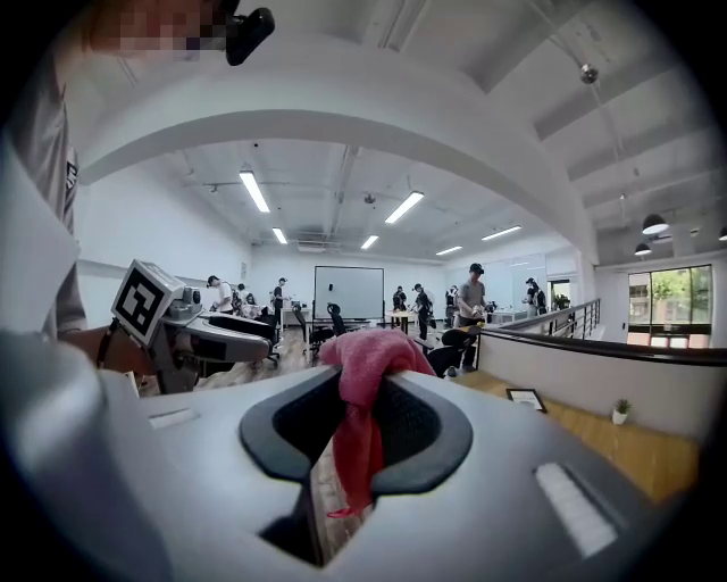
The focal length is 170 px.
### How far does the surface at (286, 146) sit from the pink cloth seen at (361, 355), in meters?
3.28 meters

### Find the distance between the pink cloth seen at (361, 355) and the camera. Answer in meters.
0.09 meters

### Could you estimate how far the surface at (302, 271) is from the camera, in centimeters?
559 centimeters

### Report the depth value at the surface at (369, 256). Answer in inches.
230 inches

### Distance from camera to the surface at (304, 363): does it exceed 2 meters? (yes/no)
yes

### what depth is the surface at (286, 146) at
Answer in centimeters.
215 centimeters

